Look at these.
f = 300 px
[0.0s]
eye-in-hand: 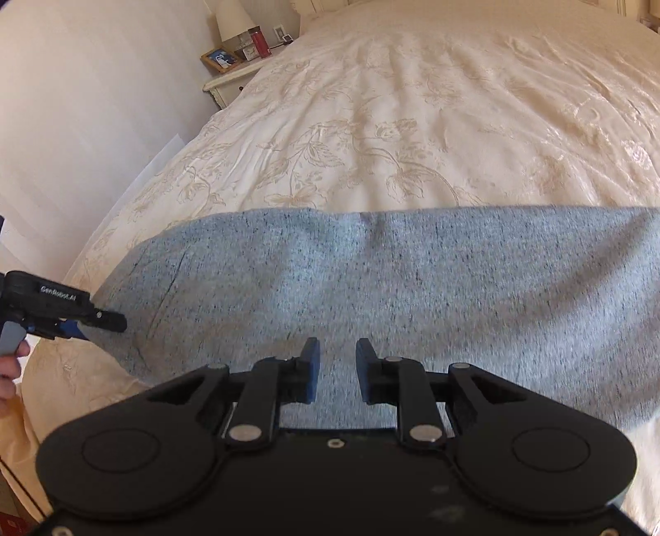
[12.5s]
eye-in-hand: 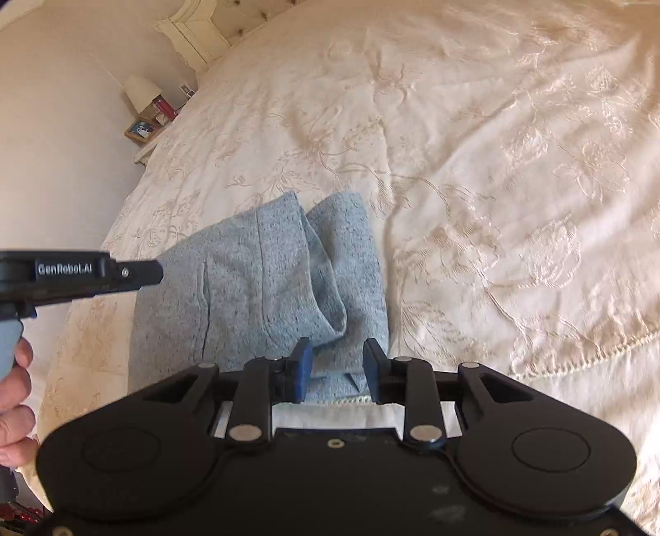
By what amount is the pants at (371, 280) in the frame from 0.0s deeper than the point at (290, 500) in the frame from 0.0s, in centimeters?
Close to 20.1 centimeters.
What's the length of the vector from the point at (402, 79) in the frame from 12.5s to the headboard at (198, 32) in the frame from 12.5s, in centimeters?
Around 155.8 centimeters, point to point.
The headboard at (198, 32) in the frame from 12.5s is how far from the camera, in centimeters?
120.2 centimeters or so.
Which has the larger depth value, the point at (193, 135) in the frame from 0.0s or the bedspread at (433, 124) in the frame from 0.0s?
the point at (193, 135) in the frame from 0.0s
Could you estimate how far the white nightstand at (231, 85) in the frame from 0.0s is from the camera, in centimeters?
Roughly 137.1 centimeters.
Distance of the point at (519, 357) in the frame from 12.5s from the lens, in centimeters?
Roughly 16.0 centimeters.
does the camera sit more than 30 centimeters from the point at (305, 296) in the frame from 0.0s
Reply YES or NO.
NO.
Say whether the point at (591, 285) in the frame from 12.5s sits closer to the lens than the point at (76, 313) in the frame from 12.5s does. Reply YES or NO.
YES.
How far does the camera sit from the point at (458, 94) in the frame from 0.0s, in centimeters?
Estimated at 39.6 centimeters.
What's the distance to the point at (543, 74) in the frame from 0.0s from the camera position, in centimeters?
Around 38.5 centimeters.
